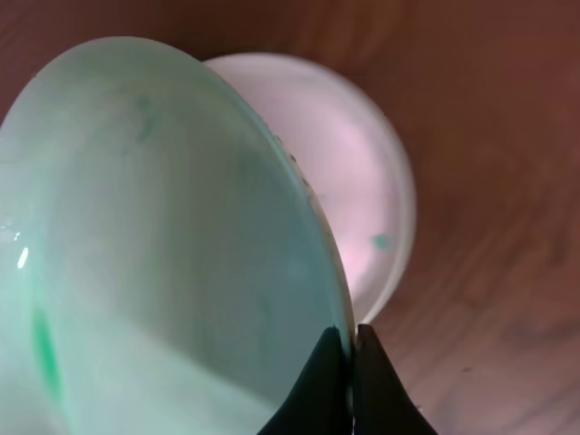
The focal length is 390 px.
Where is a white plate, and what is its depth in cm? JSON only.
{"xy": [364, 181], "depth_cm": 24.2}
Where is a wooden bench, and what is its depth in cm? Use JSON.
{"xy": [563, 181], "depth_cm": 24.3}
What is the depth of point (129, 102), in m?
0.132
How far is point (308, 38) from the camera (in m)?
0.262
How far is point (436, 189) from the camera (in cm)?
24.6
